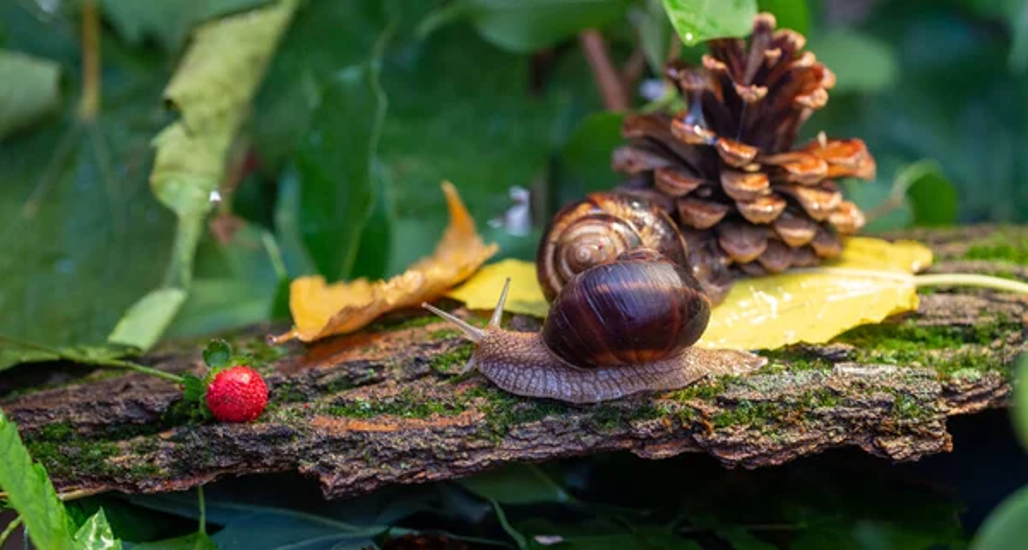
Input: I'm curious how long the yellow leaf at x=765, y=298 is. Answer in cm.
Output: Roughly 12.0 centimeters at its longest.
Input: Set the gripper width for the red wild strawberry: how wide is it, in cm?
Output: Looks like 1.4 centimeters.
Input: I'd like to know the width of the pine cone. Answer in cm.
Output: 6.2 centimeters or so.
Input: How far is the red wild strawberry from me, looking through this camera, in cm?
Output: I'd say 31.7 centimeters.
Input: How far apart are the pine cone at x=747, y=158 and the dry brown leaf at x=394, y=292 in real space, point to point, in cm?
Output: I get 9.6 centimeters.
